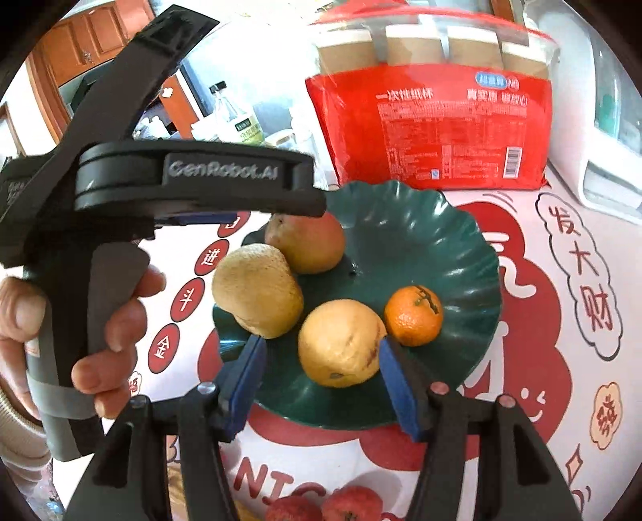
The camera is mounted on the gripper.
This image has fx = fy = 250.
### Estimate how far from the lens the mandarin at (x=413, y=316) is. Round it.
Around 14 cm.

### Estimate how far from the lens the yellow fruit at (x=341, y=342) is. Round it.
Around 12 cm.

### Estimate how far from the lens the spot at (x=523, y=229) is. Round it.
Around 19 cm.

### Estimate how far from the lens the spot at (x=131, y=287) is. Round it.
Around 8 cm.

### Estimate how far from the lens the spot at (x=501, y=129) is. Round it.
Around 17 cm.

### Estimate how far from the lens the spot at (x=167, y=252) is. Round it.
Around 35 cm.

